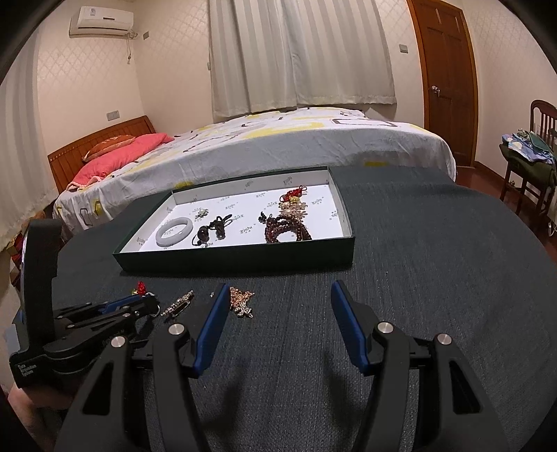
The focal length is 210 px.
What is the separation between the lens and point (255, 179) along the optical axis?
15.13 inches

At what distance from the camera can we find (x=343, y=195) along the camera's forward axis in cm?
32.9

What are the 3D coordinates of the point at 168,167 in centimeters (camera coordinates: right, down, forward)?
(-37.5, -22.2, 61.4)

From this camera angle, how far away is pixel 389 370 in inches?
2.05

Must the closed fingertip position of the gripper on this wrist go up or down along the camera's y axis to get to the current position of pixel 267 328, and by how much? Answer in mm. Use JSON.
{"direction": "down", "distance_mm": 44}

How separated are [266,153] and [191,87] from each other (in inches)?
72.45

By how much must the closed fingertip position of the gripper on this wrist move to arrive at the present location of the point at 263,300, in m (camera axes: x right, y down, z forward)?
(-0.018, 0.026, 0.066)

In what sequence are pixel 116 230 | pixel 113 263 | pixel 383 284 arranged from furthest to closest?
1. pixel 116 230
2. pixel 113 263
3. pixel 383 284

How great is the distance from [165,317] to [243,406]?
126 mm

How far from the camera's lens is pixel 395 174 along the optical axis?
1.394ft

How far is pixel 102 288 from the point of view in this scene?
0.24m

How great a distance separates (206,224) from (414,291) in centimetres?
30.2

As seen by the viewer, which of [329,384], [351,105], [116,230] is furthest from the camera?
[351,105]

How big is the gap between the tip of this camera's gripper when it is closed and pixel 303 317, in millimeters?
59

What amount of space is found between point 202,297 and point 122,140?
164.0cm

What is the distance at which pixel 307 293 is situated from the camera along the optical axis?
0.19 m

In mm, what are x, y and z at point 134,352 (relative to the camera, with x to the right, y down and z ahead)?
(-59, 47, 61)

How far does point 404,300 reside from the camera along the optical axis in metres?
0.16

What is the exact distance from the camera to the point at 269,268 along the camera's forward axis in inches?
8.79

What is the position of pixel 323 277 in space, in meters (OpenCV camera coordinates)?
(0.042, 0.043, 0.205)

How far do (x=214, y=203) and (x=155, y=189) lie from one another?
1.344 feet

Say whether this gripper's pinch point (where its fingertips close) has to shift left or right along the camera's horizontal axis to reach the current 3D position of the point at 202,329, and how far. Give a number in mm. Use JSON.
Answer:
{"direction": "left", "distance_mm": 34}

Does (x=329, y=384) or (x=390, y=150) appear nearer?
(x=329, y=384)

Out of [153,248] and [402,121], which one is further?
[402,121]

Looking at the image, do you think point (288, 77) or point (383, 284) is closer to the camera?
point (383, 284)

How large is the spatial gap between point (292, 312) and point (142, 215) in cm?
46.7

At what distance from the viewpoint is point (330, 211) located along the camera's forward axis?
29.9cm
